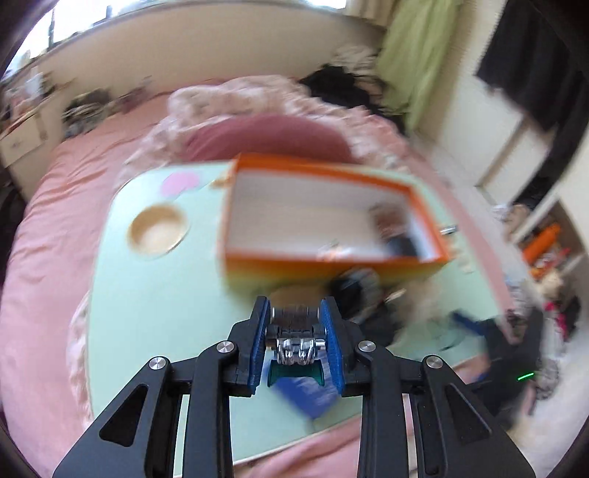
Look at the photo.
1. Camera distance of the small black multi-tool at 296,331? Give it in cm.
11.1 cm
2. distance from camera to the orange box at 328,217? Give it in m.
0.256 m
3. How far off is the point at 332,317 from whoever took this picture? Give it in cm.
10.1 cm
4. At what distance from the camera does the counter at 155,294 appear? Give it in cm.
18.1 cm
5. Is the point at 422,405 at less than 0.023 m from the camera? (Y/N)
N
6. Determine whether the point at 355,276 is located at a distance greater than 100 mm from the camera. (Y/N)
Y
